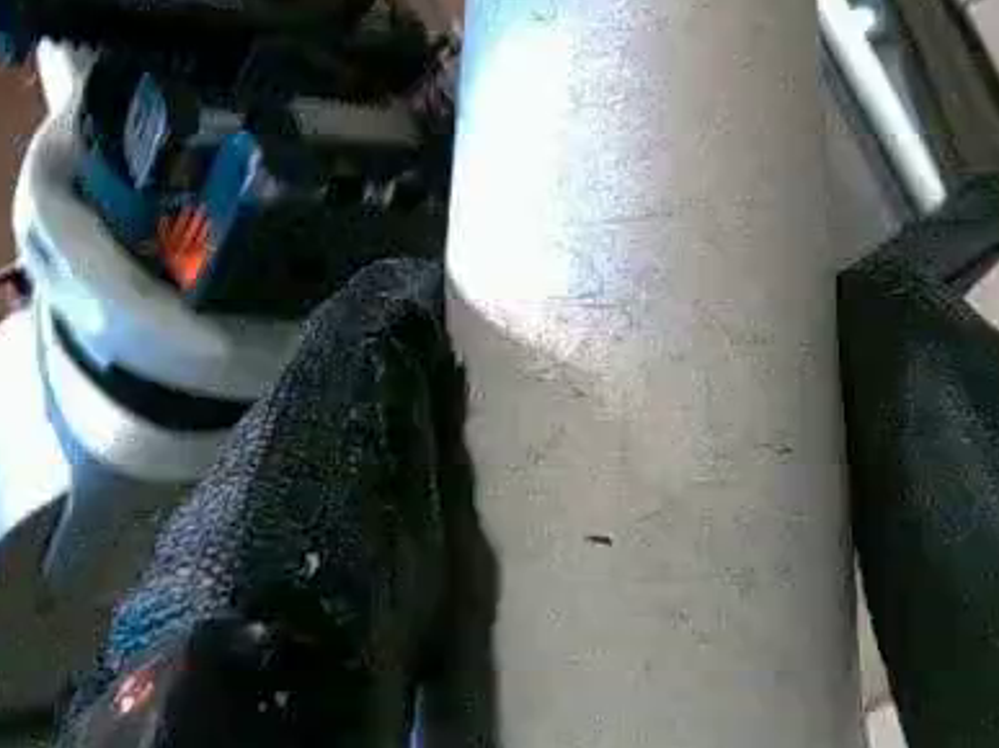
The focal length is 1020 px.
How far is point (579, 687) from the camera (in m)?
0.08
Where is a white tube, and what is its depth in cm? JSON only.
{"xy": [638, 269], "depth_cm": 8.9}
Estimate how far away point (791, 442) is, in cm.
8.7
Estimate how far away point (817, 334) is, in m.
0.09
